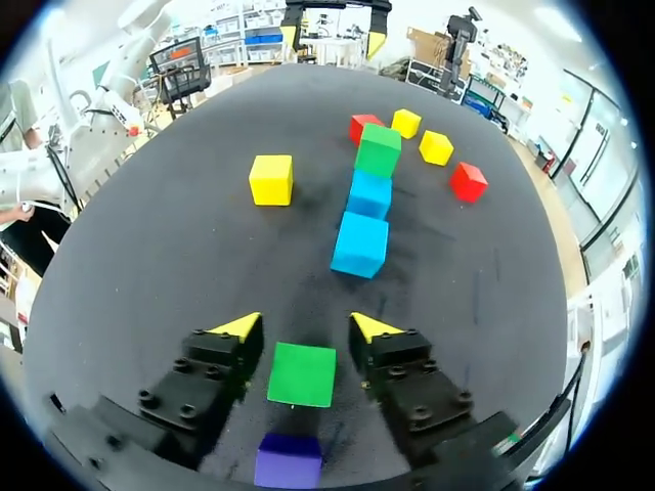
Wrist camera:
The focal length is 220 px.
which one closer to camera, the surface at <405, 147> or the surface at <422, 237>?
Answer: The surface at <422, 237>
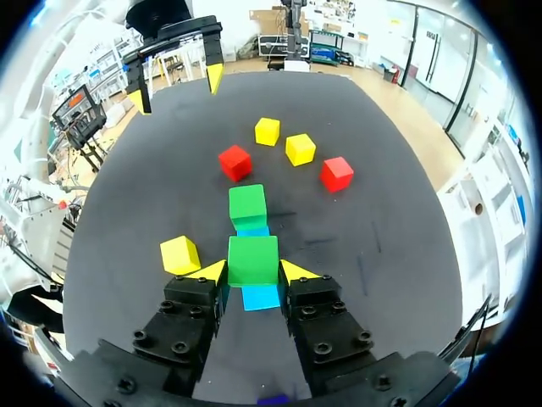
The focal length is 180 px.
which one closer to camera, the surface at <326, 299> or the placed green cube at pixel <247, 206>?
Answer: The surface at <326, 299>
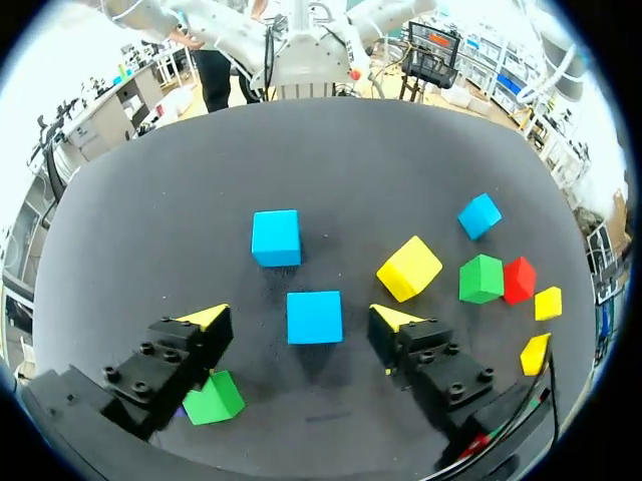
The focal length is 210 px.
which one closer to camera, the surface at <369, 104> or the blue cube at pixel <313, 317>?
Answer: The blue cube at pixel <313, 317>
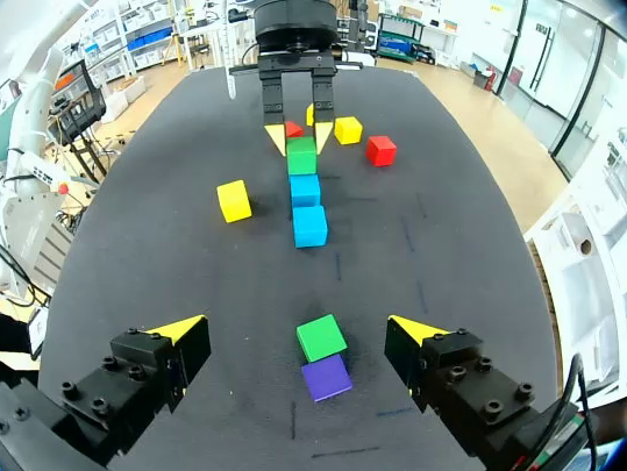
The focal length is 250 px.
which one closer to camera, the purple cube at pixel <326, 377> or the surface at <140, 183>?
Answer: The purple cube at pixel <326, 377>
